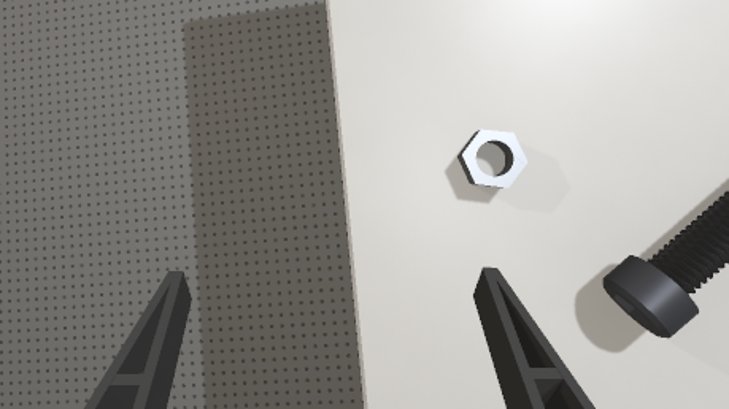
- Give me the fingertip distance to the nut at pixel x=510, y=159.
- 12.8 centimeters.
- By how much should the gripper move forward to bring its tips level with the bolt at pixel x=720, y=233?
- 4.9 centimeters.
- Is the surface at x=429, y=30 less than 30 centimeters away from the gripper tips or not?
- Yes.
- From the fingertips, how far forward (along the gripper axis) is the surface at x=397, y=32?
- 14.5 centimeters.
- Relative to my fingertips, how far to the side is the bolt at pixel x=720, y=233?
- 16.2 centimeters right.
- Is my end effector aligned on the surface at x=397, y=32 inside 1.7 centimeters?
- No.
